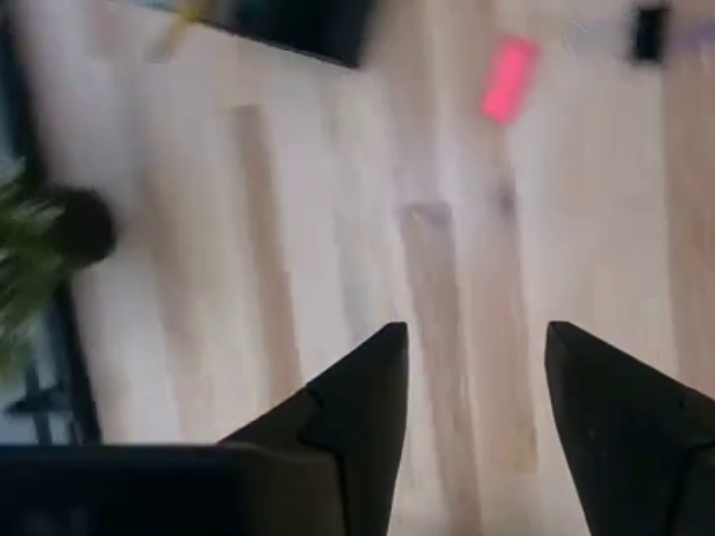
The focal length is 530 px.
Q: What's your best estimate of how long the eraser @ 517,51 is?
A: About 5.1 cm.
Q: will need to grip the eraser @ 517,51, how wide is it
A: About 2.4 cm.
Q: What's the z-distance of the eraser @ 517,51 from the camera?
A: About 32.0 cm.
